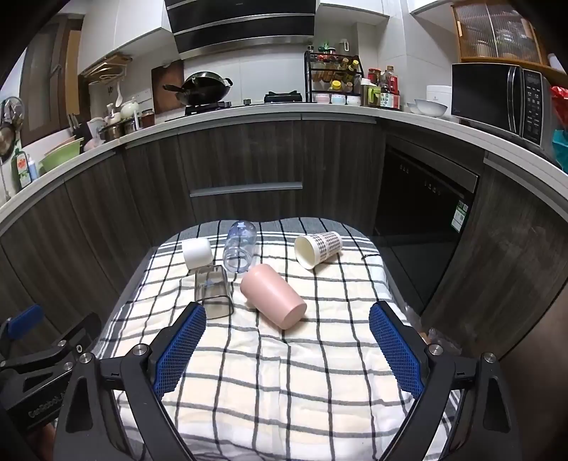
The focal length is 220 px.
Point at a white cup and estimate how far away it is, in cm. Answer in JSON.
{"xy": [314, 248], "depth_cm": 43.9}
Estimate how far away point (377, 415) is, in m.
0.213
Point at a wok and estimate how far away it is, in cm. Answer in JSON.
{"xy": [202, 88], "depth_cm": 88.4}
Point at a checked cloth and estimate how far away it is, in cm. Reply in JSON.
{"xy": [314, 391], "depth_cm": 25.9}
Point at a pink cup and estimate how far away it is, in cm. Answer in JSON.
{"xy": [263, 285], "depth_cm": 35.8}
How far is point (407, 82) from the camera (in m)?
0.785
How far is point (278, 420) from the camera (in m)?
0.222
